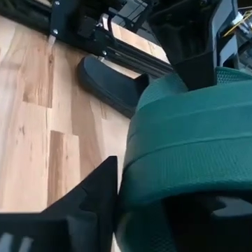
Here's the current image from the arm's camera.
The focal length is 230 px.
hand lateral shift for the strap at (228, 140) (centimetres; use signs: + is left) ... -2.6
